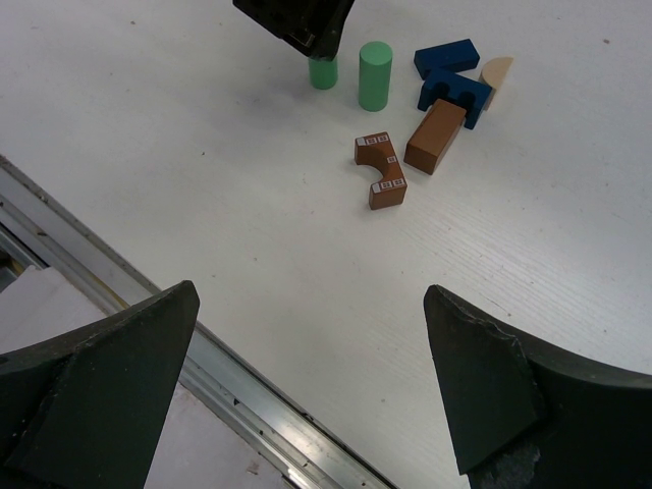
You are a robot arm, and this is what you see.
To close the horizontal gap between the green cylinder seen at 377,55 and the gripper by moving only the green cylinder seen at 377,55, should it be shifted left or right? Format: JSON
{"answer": "left"}
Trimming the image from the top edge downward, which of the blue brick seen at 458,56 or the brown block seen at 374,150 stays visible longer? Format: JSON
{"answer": "the brown block"}
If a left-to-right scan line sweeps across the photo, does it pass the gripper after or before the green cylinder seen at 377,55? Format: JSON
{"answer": "before"}
